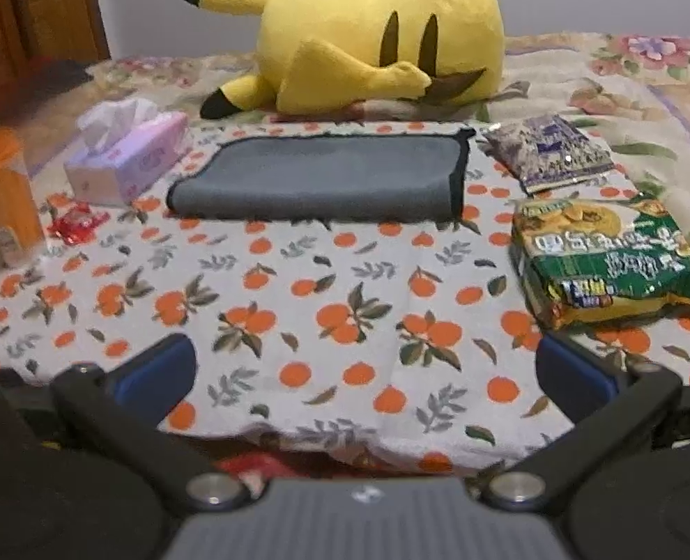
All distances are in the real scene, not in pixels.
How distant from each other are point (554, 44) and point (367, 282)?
776 mm

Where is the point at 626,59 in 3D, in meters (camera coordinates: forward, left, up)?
(0.829, -0.549, 0.416)

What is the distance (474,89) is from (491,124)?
0.195ft

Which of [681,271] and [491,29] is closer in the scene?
[681,271]

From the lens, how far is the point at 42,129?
30.73 inches

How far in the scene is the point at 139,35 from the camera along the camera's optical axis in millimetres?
1854

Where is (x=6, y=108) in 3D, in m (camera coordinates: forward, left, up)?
(0.822, 0.679, 0.315)

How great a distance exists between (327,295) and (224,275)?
98mm

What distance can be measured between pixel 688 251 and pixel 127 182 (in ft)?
1.853

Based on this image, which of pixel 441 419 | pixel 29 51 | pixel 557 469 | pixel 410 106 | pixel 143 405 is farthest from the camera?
pixel 29 51

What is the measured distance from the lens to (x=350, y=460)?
1.000 ft

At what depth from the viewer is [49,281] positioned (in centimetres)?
45.2

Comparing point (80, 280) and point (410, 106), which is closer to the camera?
point (80, 280)

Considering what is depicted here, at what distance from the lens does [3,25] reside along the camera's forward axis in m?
0.833

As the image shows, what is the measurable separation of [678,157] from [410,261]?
40.6 centimetres

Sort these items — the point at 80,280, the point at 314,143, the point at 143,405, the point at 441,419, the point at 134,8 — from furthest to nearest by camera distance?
the point at 134,8, the point at 314,143, the point at 80,280, the point at 441,419, the point at 143,405

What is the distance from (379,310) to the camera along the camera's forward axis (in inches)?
15.09

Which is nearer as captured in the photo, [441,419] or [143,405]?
[143,405]

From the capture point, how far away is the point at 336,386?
33.0cm

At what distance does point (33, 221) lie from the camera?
47.2 cm

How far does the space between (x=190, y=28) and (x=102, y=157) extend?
1560 mm

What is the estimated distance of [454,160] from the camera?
0.538 meters

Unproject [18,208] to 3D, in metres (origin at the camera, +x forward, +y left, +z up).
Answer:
(0.448, 0.335, 0.062)
